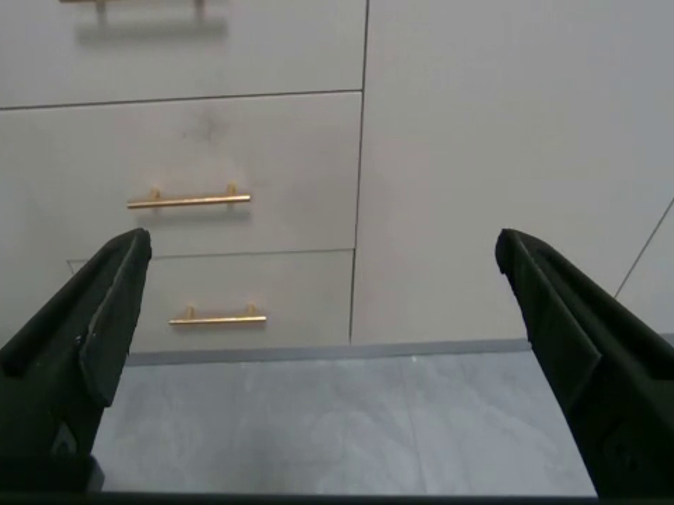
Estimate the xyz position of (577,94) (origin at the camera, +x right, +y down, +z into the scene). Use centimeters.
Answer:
(24.6, -16.3, 49.6)

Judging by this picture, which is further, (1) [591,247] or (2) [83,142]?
(1) [591,247]

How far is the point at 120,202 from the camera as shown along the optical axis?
1.752 feet

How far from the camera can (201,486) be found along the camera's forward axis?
691mm

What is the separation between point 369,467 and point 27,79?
26.85 inches

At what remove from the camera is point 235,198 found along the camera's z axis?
0.525 metres

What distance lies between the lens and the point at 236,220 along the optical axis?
564 mm

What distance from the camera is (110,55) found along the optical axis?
420 mm

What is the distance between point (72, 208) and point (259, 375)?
17.20 inches

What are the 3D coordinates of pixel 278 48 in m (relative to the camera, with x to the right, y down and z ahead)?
(-0.056, -0.194, 0.431)

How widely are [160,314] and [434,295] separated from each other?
0.409m

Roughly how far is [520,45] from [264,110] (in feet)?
0.838

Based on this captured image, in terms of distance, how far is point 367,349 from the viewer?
860 millimetres

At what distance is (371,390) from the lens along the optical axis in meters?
0.809

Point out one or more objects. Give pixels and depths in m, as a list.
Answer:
- drawers [197, 167]: 0.509 m

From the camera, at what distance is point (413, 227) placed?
59.4 cm

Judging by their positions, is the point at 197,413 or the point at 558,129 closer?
the point at 558,129

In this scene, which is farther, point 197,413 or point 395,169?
point 197,413
